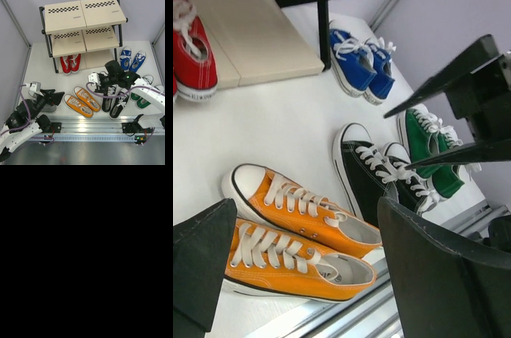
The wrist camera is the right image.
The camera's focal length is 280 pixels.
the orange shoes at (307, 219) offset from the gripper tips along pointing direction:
0.11 m
